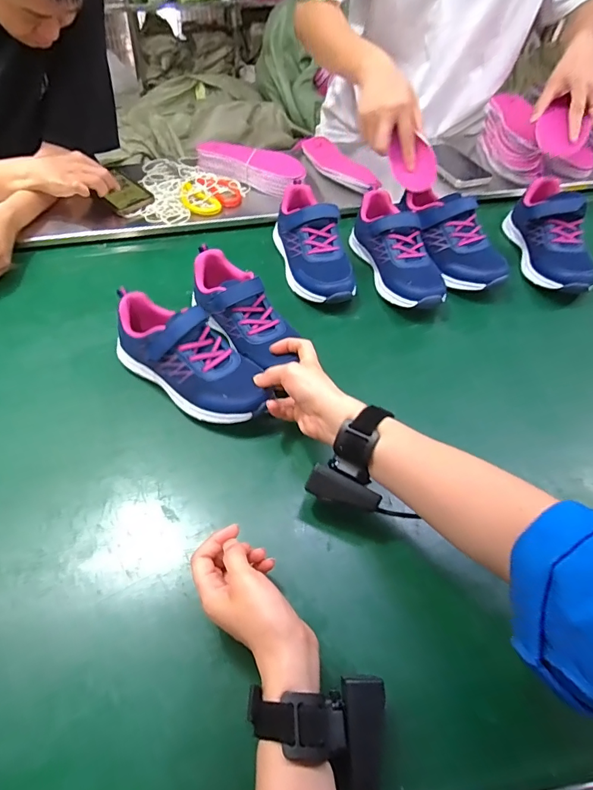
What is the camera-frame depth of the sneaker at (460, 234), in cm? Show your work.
Opposite edges: (427, 190), (485, 289)
True size across the line of sight ≈ 17.4 cm
Size in the image = √((485 − 427)² + (289 − 190)²) = 115 px
Focal length ≈ 420 px
Distance = focal length × true size ÷ size in the image = 420 × 17.4 ÷ 115 = 63.5 cm
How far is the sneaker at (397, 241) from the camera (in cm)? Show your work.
Opposite edges: (367, 192), (415, 308)
True size across the line of sight ≈ 18.7 cm
Size in the image = √((415 − 367)² + (308 − 192)²) = 126 px
Distance = focal length × true size ÷ size in the image = 420 × 18.7 ÷ 126 = 62.3 cm
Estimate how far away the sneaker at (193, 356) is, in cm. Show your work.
Opposite edges: (118, 293), (265, 407)
True size across the line of sight ≈ 22.2 cm
Size in the image = √((265 − 118)² + (407 − 293)²) = 186 px
Distance = focal length × true size ÷ size in the image = 420 × 22.2 ÷ 186 = 50.1 cm
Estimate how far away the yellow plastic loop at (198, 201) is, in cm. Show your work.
Opposite edges: (183, 183), (217, 214)
True size across the line of sight ≈ 8.3 cm
Size in the image = √((217 − 183)² + (214 − 183)²) = 46 px
Distance = focal length × true size ÷ size in the image = 420 × 8.3 ÷ 46 = 75.8 cm
